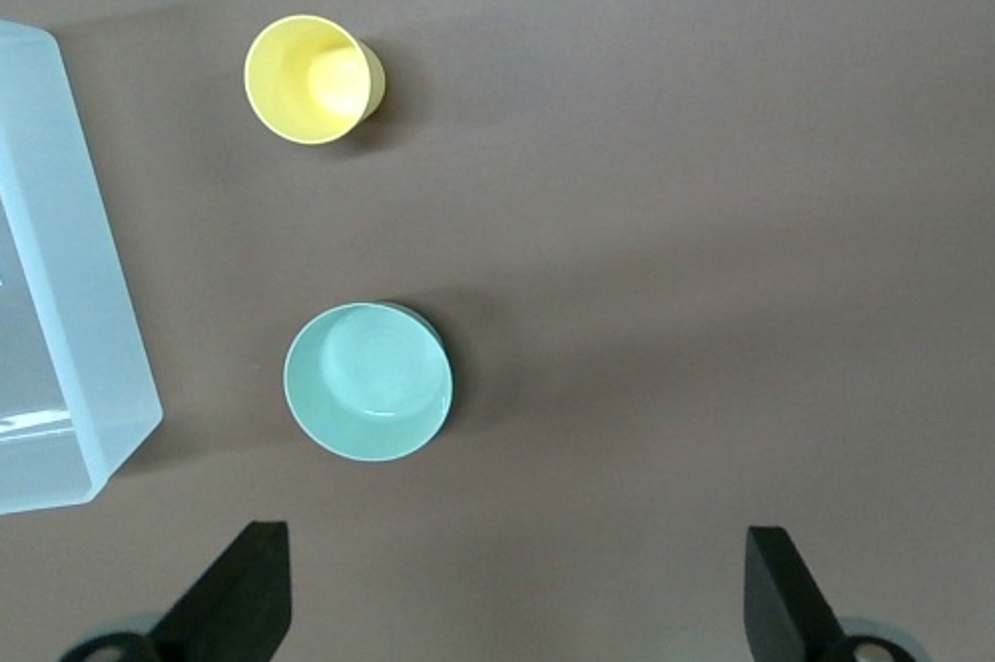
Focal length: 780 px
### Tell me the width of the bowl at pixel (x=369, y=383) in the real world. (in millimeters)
122 millimeters wide.

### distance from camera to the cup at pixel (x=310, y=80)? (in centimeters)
Around 54.3 centimeters.

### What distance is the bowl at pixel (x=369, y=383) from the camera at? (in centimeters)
The depth is 59.3 centimeters.

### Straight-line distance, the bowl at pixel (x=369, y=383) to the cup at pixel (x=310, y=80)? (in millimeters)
approx 230 millimeters

